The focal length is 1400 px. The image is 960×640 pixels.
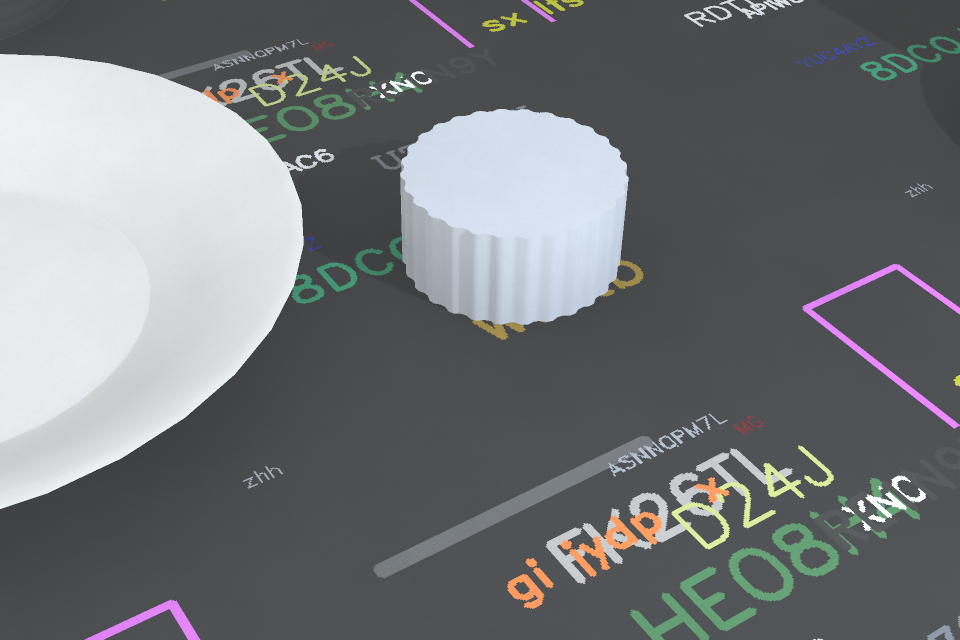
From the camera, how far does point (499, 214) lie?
0.345m

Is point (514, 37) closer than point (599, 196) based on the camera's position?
No

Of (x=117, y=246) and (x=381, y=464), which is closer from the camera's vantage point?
(x=381, y=464)

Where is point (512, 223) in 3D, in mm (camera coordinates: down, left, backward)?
(-24, -8, -342)

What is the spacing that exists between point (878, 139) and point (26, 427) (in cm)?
25.8

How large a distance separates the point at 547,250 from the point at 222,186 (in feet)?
0.298

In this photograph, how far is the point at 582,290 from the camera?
357 millimetres

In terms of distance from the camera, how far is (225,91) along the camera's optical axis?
43.8 cm

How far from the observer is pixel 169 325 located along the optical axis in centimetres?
34.2

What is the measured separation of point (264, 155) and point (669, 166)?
11.9 centimetres

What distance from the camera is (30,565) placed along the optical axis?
11.58 inches

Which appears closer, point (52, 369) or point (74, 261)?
point (52, 369)

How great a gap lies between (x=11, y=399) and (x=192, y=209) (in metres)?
0.073

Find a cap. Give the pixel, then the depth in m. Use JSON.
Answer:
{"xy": [512, 215], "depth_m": 0.345}

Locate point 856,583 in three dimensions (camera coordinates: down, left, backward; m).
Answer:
(0.055, -0.079, -0.294)

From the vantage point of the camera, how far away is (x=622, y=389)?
13.30 inches

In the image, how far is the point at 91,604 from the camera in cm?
28.7

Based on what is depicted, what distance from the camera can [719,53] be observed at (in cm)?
46.1
